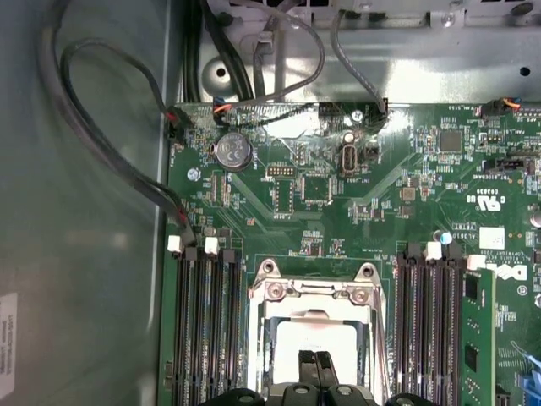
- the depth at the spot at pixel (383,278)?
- About 7 inches.
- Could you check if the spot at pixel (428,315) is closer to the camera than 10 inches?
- Yes.
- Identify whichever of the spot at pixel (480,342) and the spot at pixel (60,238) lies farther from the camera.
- The spot at pixel (480,342).
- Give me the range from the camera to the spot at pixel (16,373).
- About 4 inches.
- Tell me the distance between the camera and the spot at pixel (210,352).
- About 7 inches.
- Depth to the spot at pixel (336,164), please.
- About 8 inches.
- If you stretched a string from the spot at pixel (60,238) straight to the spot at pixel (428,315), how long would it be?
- About 7 inches.
